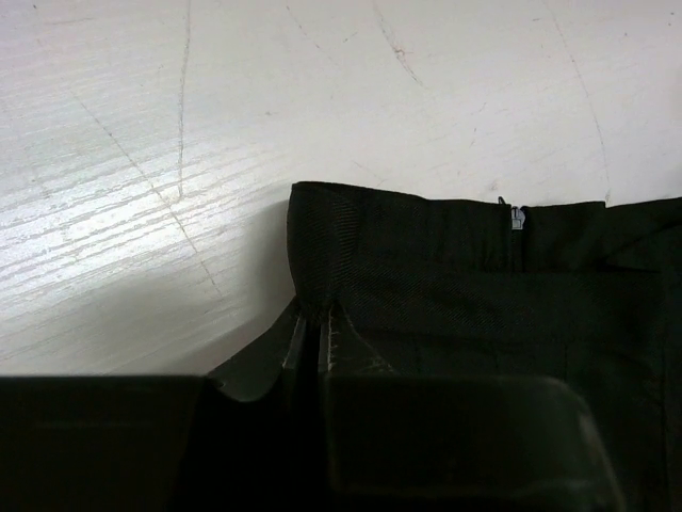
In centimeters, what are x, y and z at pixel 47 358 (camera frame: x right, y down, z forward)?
(-8.9, 3.1, 12.9)

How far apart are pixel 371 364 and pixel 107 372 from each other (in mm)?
98

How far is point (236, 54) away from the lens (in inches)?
6.29

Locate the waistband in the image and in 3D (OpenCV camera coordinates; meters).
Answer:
(426,224), at (0.042, -0.016, 0.188)

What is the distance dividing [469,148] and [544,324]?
95 millimetres

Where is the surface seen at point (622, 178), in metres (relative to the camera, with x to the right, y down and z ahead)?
(0.185, -0.052, 0.263)

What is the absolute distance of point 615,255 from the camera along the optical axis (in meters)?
0.23

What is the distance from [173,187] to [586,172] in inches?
9.16

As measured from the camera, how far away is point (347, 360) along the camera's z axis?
88mm

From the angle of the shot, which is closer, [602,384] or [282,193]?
[282,193]

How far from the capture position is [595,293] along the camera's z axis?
0.22 meters

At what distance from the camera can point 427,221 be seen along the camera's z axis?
189mm

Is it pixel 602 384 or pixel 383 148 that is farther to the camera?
pixel 602 384

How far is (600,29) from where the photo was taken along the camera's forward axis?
0.26 metres

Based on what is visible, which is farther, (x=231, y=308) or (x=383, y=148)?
(x=383, y=148)

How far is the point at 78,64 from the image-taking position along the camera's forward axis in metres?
0.14

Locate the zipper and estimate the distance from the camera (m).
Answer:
(517, 217), 0.215 m

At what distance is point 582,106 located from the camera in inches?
9.82
